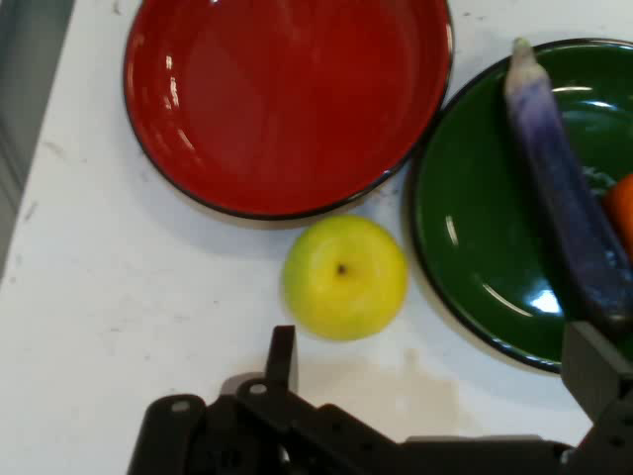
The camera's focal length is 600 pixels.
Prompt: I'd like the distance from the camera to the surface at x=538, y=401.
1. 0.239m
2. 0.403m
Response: 2. 0.403m

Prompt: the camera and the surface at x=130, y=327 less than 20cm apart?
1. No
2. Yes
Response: 1. No

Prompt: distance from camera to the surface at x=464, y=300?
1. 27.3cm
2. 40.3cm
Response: 2. 40.3cm

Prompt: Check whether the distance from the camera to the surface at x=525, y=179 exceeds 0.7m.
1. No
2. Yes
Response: 1. No

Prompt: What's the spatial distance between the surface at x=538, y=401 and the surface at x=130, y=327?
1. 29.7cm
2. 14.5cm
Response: 1. 29.7cm

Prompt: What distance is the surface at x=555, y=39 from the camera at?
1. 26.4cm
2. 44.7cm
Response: 2. 44.7cm

